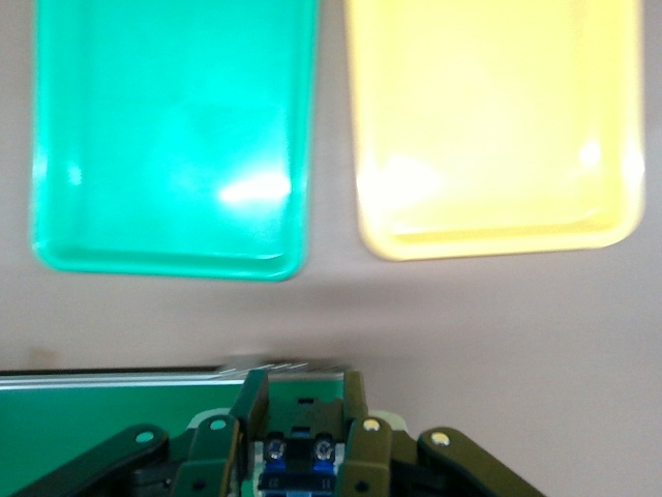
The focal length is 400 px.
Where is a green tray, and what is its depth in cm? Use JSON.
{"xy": [177, 135], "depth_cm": 39.3}
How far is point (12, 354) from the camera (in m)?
0.398
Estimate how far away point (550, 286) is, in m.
0.410
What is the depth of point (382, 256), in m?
0.403
